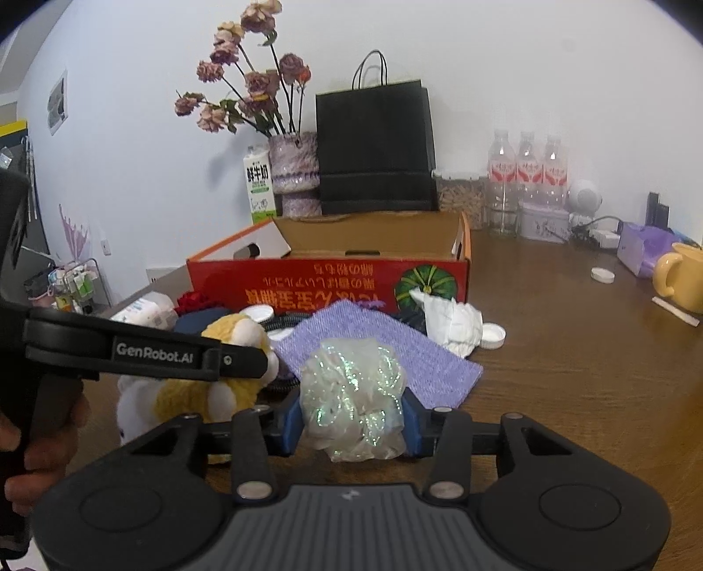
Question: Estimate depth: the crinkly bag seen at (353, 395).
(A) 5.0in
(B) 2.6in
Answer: (A) 5.0in

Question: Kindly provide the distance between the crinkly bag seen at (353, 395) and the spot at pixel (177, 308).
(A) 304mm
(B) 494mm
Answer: (A) 304mm

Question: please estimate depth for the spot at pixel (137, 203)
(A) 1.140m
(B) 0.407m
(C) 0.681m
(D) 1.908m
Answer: (A) 1.140m

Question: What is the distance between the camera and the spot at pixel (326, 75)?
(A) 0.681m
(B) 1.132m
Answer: (A) 0.681m

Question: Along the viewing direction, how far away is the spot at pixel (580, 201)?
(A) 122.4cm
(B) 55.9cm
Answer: (B) 55.9cm

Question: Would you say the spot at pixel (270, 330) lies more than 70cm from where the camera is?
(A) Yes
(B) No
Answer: (B) No

